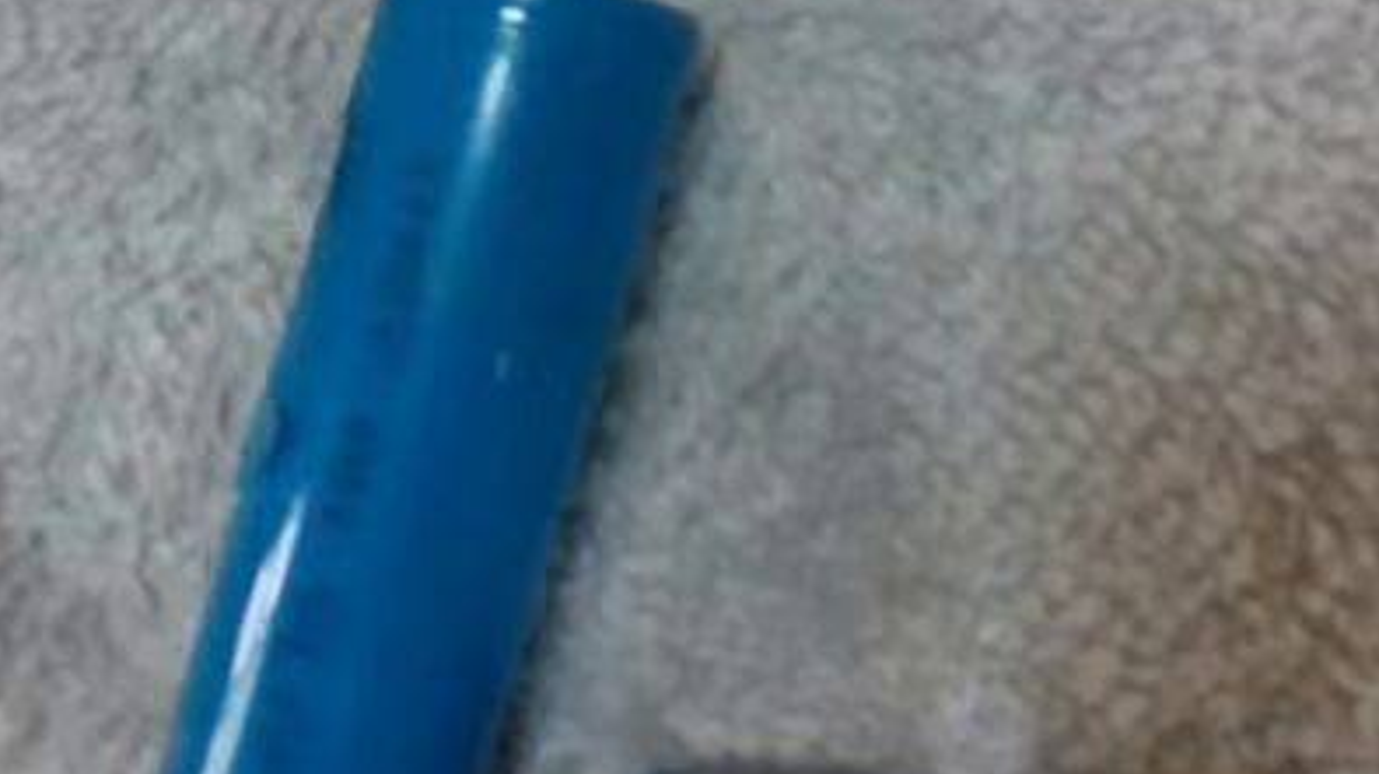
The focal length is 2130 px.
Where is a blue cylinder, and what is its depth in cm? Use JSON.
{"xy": [512, 113], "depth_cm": 10.7}
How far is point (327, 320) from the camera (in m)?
0.109
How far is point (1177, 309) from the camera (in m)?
0.108
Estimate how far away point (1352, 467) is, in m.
0.106
